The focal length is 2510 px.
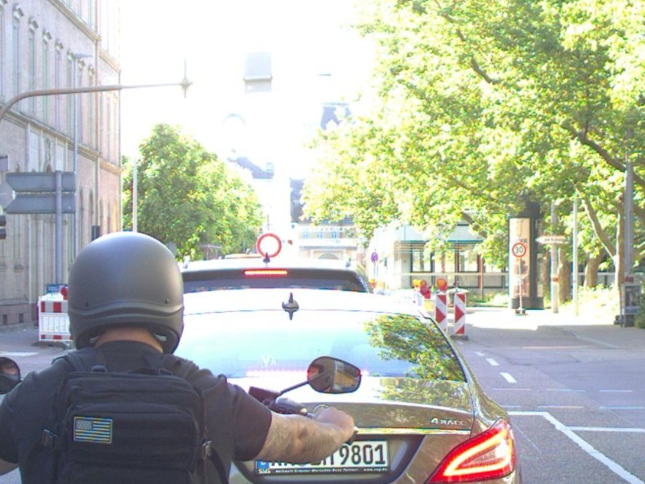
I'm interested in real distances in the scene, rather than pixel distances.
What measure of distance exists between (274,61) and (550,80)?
1922 centimetres

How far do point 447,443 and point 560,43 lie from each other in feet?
199

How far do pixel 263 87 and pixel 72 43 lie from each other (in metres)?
25.8

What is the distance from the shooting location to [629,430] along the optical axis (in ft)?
81.0

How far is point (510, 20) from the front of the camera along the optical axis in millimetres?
75528

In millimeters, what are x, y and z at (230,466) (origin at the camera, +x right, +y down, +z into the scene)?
(-193, 468, 5265)

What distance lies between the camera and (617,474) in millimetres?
19117

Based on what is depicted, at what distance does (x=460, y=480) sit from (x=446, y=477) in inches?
3.0

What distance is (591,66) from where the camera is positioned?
227ft

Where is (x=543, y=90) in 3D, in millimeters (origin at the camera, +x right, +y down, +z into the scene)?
(6189, -4217, 70250)

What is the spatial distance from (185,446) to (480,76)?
72.7 metres

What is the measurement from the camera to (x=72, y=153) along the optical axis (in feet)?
249

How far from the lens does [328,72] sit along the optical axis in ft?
170

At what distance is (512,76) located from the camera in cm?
7666

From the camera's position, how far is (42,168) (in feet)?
213

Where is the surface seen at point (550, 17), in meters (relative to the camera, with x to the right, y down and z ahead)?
(6.34, -6.19, 70.00)

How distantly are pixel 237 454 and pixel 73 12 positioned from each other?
72.0 metres

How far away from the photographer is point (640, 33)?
2394 inches
